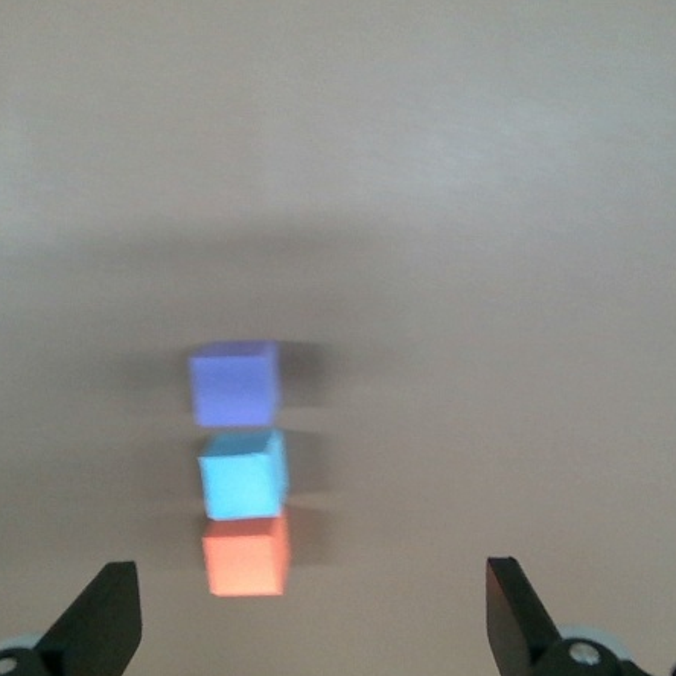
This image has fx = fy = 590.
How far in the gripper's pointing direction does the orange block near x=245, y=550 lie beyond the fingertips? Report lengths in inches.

14 inches

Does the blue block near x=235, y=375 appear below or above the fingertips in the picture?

above

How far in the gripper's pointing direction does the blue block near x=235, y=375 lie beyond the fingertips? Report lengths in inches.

13 inches

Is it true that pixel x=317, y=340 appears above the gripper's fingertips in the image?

yes

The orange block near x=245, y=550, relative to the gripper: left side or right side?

left

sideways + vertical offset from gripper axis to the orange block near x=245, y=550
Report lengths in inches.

left: 3 inches and down: 6 inches

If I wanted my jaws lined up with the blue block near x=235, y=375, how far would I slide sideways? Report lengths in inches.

left: 3 inches

